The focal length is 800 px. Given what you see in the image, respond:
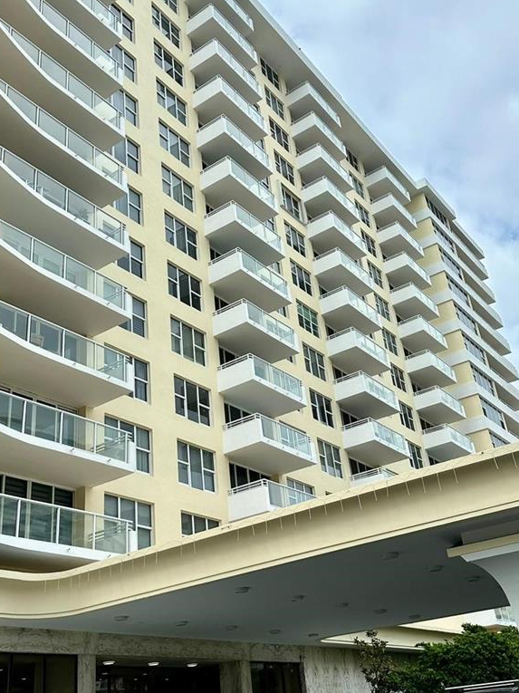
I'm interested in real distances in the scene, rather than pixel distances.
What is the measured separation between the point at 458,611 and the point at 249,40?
107 ft

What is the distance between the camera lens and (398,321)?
2051 inches

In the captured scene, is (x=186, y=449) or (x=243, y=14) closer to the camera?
(x=186, y=449)

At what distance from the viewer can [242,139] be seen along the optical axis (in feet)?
122

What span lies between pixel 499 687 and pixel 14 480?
14.1 meters

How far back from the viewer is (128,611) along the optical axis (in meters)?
19.1

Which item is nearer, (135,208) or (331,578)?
(331,578)

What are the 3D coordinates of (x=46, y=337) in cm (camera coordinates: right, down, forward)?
(-577, -25, 2157)

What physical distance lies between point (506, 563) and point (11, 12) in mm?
21774

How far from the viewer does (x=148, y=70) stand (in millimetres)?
34667

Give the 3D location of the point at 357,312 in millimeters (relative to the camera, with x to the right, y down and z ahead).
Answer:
(5156, -1792, 42473)

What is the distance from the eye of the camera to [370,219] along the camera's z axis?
54326 millimetres

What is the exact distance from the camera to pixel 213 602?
19459mm

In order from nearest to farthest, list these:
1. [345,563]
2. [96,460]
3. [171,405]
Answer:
[345,563], [96,460], [171,405]

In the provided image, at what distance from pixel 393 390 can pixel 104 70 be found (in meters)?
24.2

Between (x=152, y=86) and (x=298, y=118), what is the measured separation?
1610 centimetres

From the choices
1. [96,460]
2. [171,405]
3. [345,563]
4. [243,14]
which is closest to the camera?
[345,563]

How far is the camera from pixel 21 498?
798 inches

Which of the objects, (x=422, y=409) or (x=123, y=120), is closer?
(x=123, y=120)

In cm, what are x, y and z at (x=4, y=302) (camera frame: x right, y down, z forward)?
(-729, -128, 2273)

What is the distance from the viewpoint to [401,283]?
54.3 metres

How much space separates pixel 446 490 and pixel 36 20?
20177 millimetres

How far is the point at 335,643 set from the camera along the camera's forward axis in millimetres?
32557
